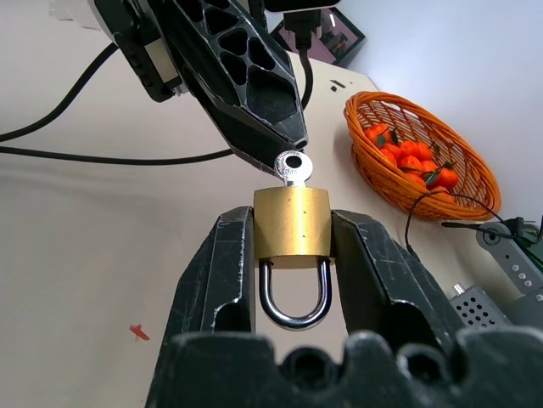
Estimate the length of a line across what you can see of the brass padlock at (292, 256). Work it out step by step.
Real span ≈ 5.1 cm
Edges: (292, 151), (292, 329)
Apparent span = 329 − 151 = 178 px
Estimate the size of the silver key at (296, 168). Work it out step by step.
Real span ≈ 1.2 cm
Edges: (274, 167), (312, 169)
Apparent span = √((312 − 274)² + (169 − 167)²) = 38 px
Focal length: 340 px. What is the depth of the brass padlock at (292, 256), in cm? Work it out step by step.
Depth = focal length × real span ÷ apparent span = 340 × 5.1 ÷ 178 = 9.7 cm
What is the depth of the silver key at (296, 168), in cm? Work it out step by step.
Depth = focal length × real span ÷ apparent span = 340 × 1.2 ÷ 38 = 10.7 cm
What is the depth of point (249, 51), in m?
0.106
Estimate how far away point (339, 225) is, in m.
0.098
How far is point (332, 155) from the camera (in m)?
0.517
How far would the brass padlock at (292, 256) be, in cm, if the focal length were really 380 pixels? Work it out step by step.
Depth = focal length × real span ÷ apparent span = 380 × 5.1 ÷ 178 = 10.9 cm
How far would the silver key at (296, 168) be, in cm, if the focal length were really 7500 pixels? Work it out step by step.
Depth = focal length × real span ÷ apparent span = 7500 × 1.2 ÷ 38 = 236.8 cm
